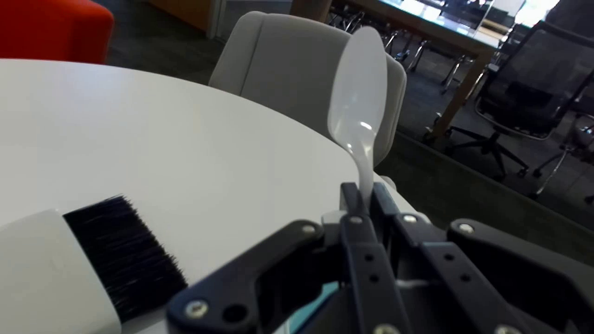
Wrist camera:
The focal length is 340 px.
Query: How far apart are the point at column 544, row 105 and the pale white spoon at pixel column 359, row 88 in real space, point to point? No need to be exact.
Result: Going straight from the point at column 544, row 105 to the pale white spoon at pixel column 359, row 88 covers 2.9 m.
Query: Quick check: how far is the point at column 476, row 47 from the point at column 553, row 25? No need to be exact.
Result: From the point at column 476, row 47 to the point at column 553, row 25 it is 0.5 m.
Query: Which of the point at column 245, row 221 and the pale white spoon at pixel column 359, row 88 is the camera farther from?
Result: Comparing the point at column 245, row 221 with the pale white spoon at pixel column 359, row 88, the object at greater depth is the point at column 245, row 221.
Query: the depth at the point at column 553, row 25? No need to be exact.
Result: In camera coordinates, the point at column 553, row 25 has a depth of 2.3 m.
Query: Could you estimate how far the point at column 144, row 172 is from the camera? No need to be exact.
Result: The camera's distance to the point at column 144, row 172 comes out to 0.4 m.
